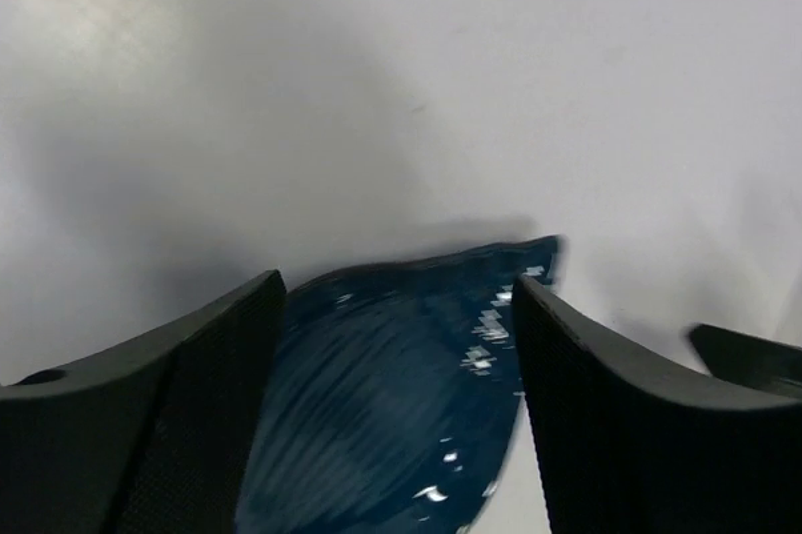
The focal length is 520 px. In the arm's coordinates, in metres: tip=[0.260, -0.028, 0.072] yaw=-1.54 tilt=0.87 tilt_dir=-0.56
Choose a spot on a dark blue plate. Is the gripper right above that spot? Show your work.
Dark blue plate: pixel (395, 393)
Where the gripper would land: (305, 233)
Gap right in the image ≈ 0.033 m
Gap up in the image ≈ -0.072 m
Image right, in the arm's axes = (cos(yaw), sin(yaw)) = (cos(-1.54), sin(-1.54)) = (0.031, -1.000)
Image up, in the arm's axes = (-sin(yaw), cos(yaw)) = (1.000, 0.031)
Move = gap right · image right + gap up · image up = 0.033 · (0.031, -1.000) + (-0.072) · (1.000, 0.031) = (-0.071, -0.035) m
Target = tip + move = (0.260, -0.028) + (-0.071, -0.035) = (0.189, -0.063) m
Length of the move = √((-0.071)² + (-0.035)²) = 0.079 m
Lined up (within 0.02 m)? 0.079 ≥ 0.02, so no
